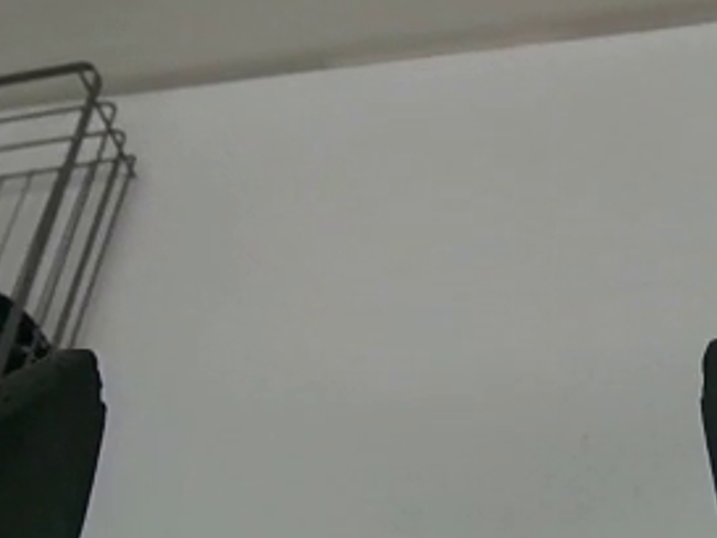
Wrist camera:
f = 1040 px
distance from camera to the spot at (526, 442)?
62.8 centimeters.
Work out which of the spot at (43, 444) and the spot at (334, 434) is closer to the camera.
The spot at (43, 444).
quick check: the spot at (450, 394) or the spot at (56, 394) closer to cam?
The spot at (56, 394).
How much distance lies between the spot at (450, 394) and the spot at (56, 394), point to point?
54.4 centimeters.
